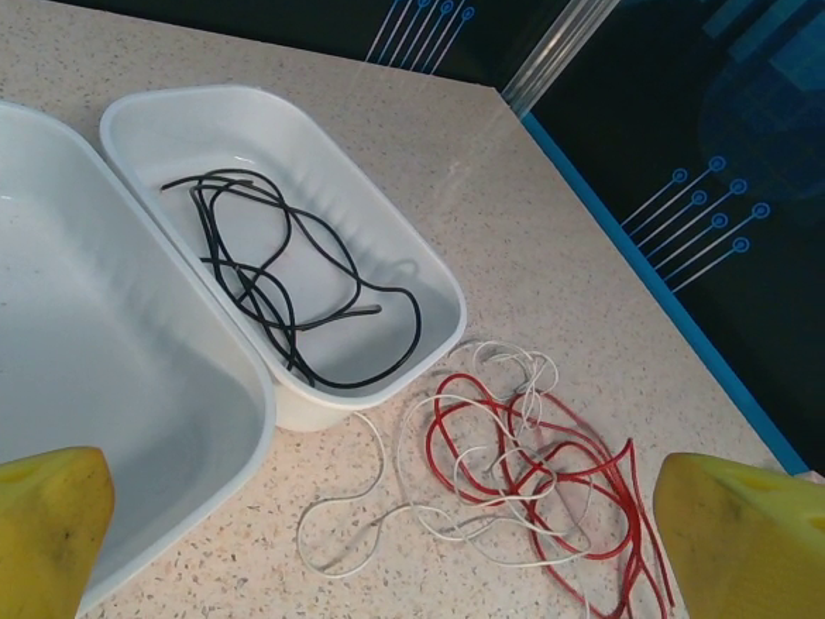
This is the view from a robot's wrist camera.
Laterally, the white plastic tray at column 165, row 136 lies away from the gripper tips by 15 centimeters to the left.
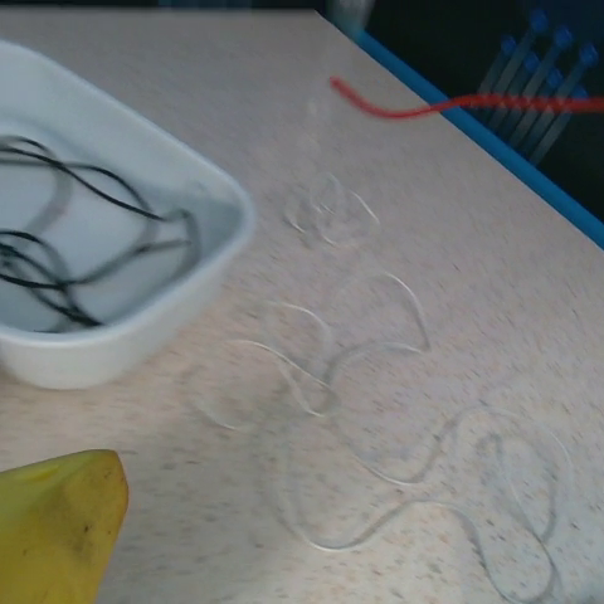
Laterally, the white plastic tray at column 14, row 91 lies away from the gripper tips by 25 centimeters to the left.
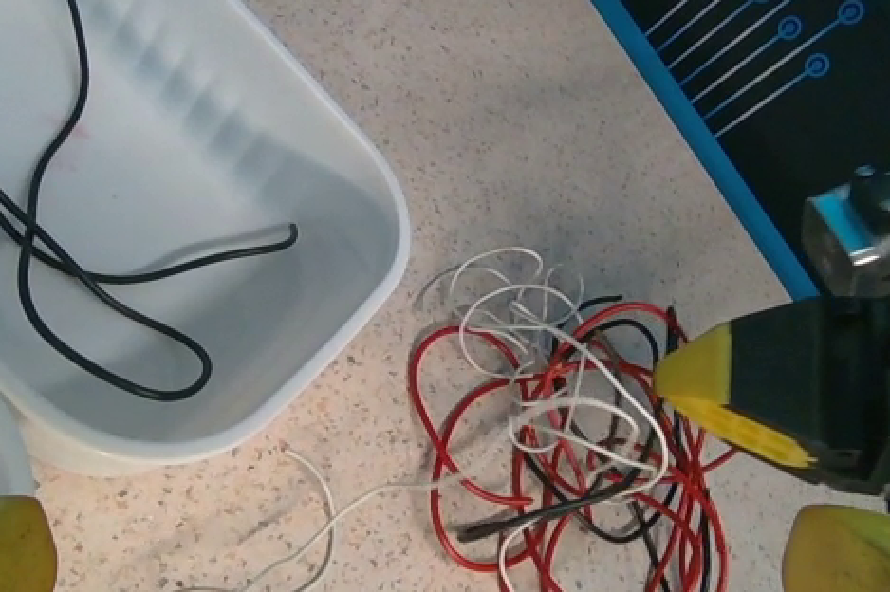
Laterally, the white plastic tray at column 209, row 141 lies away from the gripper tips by 9 centimeters to the left.
